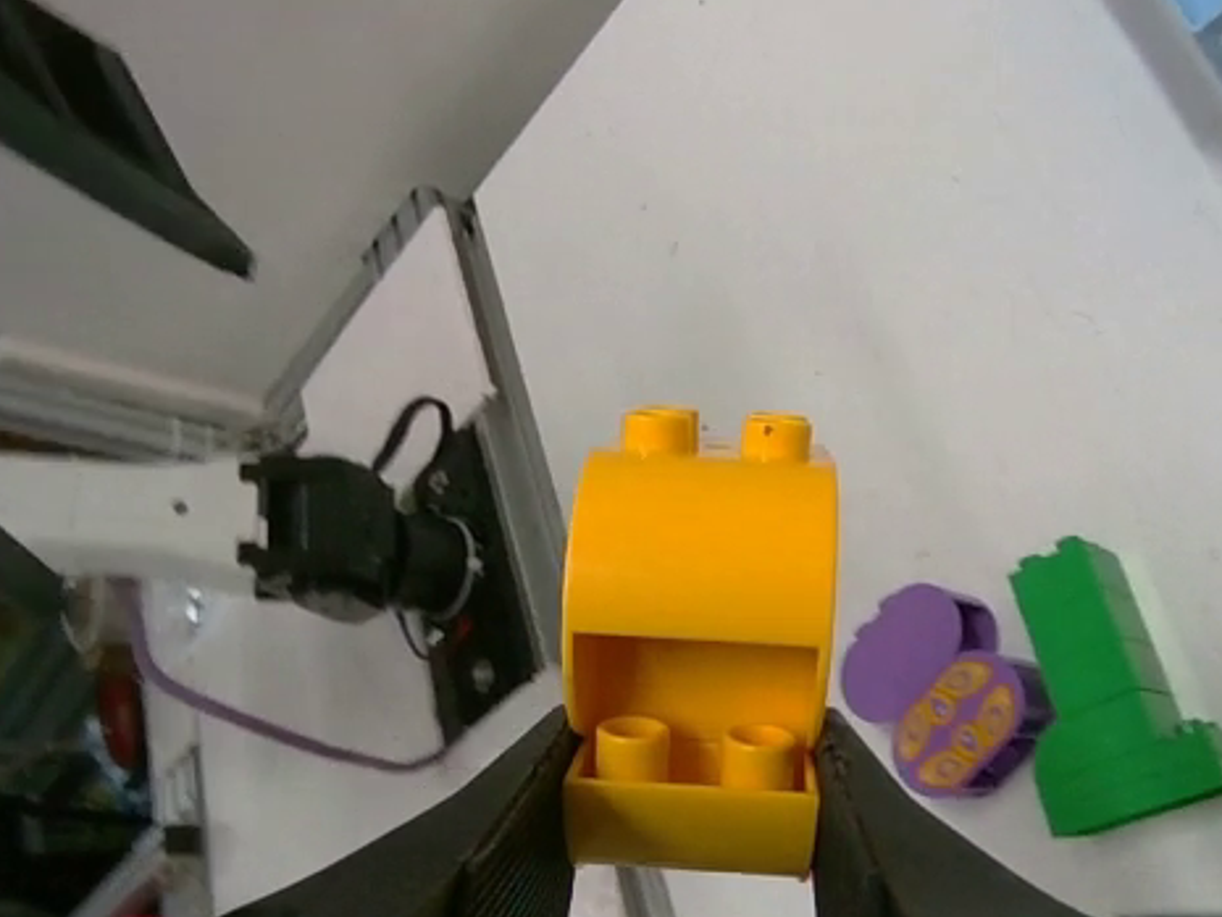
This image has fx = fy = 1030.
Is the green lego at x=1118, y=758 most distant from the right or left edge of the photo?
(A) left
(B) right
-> A
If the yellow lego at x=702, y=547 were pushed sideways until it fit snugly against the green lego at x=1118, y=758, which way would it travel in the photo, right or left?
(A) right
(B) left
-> A
